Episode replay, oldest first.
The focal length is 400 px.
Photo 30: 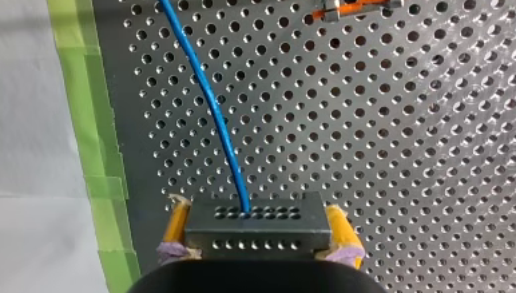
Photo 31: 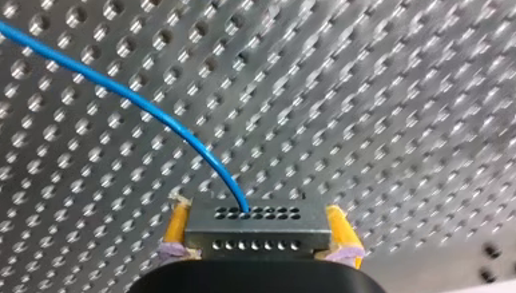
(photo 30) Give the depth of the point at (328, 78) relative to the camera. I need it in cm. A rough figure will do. Approx. 34 cm
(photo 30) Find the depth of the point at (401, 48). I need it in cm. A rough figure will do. Approx. 33 cm
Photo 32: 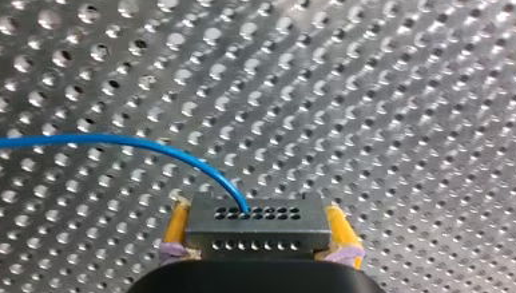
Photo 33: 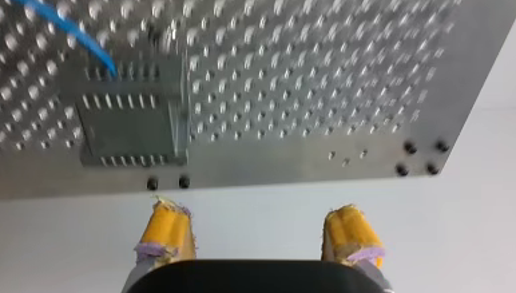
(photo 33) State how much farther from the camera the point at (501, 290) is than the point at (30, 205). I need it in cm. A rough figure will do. Approx. 12 cm
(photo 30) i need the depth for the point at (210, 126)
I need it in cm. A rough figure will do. Approx. 37 cm
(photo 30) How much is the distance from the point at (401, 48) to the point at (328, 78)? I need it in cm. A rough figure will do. Approx. 6 cm
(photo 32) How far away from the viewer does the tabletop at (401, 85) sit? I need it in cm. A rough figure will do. Approx. 25 cm
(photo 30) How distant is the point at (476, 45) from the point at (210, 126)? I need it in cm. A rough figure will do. Approx. 23 cm
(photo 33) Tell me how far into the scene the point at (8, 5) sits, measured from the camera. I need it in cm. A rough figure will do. Approx. 25 cm
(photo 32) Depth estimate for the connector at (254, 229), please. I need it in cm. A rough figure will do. Approx. 12 cm
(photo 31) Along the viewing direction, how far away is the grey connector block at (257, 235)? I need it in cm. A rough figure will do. Approx. 12 cm
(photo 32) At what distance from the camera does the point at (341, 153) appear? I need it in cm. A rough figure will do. Approx. 27 cm
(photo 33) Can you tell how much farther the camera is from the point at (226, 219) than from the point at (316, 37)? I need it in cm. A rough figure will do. Approx. 19 cm
